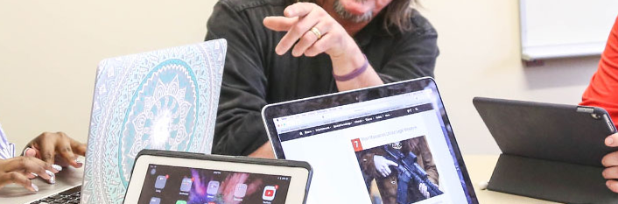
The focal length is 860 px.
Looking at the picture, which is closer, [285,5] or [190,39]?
[285,5]

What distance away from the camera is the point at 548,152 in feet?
5.17

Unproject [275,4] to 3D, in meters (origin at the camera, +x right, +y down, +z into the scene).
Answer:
(-0.09, -0.25, 2.22)

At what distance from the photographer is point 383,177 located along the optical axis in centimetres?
125

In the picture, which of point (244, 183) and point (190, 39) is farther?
point (190, 39)

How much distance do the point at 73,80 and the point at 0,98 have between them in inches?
9.6

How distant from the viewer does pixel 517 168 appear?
1624 millimetres

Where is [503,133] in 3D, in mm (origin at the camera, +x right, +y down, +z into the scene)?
(368, 60, 1623)

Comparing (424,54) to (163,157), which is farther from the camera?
(424,54)

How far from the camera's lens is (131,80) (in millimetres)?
1181

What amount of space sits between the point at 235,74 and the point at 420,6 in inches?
28.9

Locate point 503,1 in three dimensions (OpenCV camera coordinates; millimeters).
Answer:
(660, -341, 2909)

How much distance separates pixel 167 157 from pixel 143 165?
3 centimetres

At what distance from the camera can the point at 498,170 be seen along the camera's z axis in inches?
65.2

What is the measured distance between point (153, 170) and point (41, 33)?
1799 millimetres

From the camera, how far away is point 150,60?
1209mm

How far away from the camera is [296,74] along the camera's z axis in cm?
219

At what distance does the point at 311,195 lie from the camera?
3.83 ft

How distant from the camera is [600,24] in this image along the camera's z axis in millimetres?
2960

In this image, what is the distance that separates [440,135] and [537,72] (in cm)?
172

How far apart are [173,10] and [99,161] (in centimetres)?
162

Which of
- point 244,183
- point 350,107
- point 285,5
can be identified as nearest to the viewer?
point 244,183

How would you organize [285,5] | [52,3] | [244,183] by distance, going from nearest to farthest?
[244,183]
[285,5]
[52,3]
